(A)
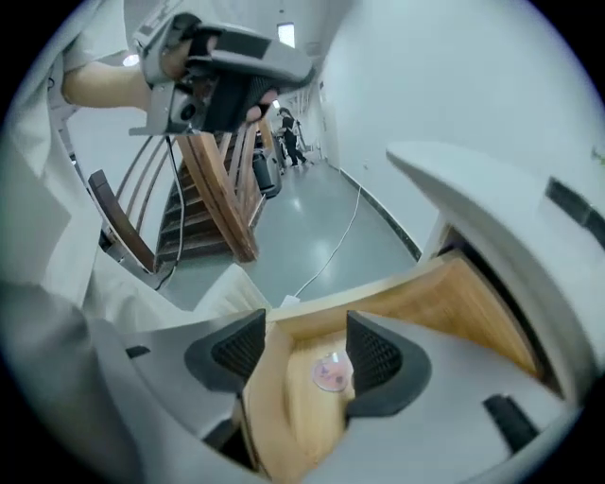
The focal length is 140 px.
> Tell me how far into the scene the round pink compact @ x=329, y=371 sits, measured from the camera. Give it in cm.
16.3 centimetres
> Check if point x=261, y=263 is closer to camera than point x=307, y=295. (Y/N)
N
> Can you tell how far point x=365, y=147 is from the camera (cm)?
136.3 centimetres
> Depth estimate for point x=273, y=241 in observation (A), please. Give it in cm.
129.9 centimetres
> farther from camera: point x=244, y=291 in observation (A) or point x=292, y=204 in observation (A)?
point x=292, y=204 in observation (A)
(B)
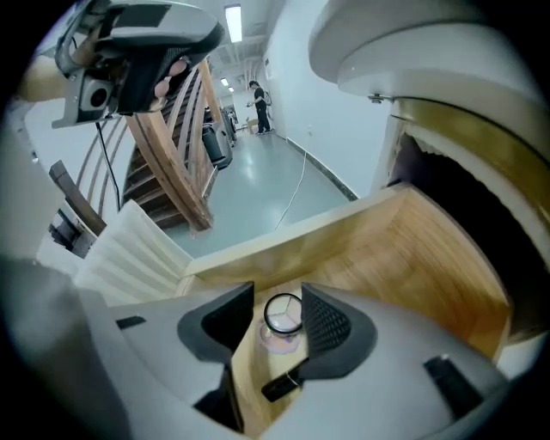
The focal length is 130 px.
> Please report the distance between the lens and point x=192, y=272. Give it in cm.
9.7 centimetres
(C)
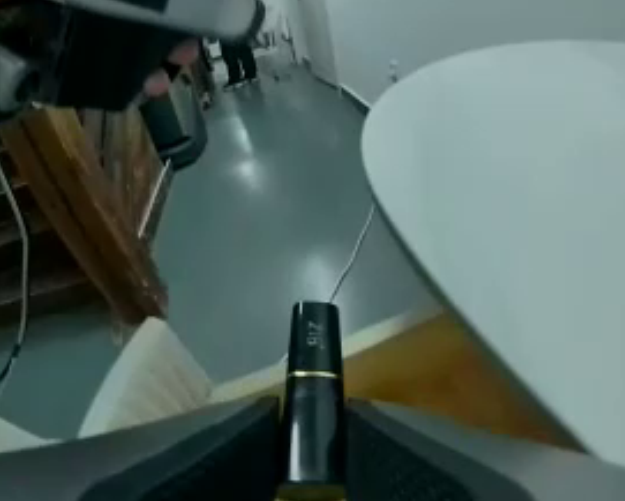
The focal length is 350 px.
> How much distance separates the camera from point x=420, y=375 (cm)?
28.7 centimetres
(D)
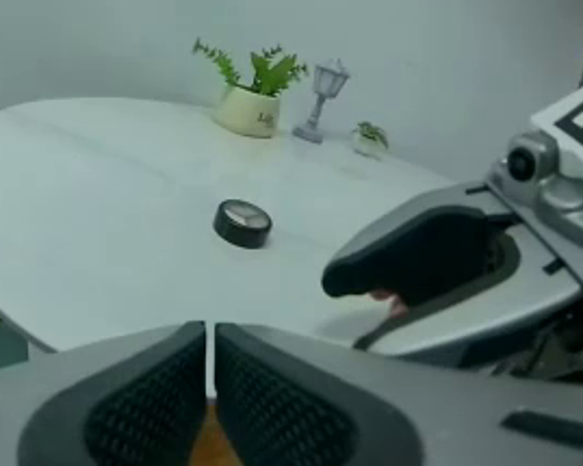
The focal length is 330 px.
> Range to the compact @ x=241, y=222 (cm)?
26.6 centimetres
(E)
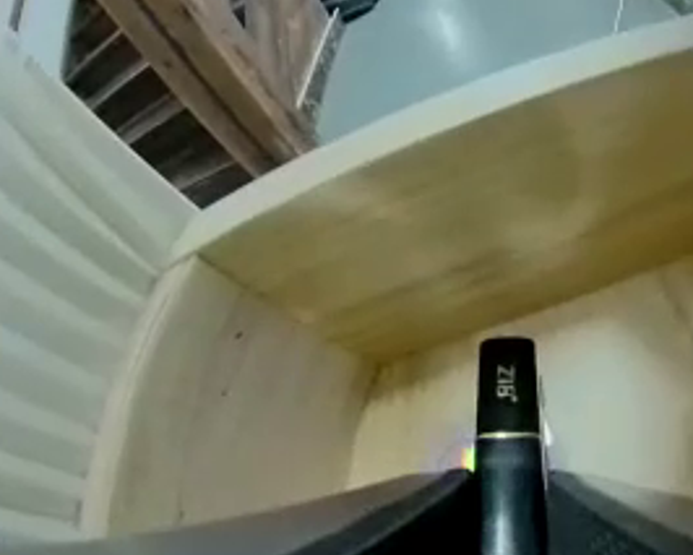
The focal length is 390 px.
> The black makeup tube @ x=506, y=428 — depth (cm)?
10.1 centimetres
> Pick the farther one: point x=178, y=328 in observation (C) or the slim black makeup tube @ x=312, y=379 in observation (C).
point x=178, y=328 in observation (C)
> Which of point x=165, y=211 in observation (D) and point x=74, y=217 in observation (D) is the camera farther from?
point x=165, y=211 in observation (D)
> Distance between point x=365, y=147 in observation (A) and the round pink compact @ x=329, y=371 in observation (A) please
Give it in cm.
183.4 centimetres
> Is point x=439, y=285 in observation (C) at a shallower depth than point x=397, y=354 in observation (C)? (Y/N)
Y
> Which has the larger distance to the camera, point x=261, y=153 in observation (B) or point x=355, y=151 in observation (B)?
point x=261, y=153 in observation (B)
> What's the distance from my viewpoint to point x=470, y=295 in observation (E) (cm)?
13.6 centimetres
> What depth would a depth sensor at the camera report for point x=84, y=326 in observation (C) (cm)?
119.6 centimetres
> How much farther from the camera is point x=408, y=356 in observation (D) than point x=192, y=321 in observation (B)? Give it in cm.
8.6 centimetres
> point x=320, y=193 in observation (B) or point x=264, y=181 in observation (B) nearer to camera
point x=320, y=193 in observation (B)
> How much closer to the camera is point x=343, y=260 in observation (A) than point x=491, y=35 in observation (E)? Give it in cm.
21.8 centimetres
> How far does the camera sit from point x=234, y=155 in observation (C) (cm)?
213.7 centimetres
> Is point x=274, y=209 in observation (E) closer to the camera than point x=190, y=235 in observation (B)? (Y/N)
Y
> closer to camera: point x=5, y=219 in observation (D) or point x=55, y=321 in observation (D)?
point x=55, y=321 in observation (D)
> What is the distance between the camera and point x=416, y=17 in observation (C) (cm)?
120.1 centimetres
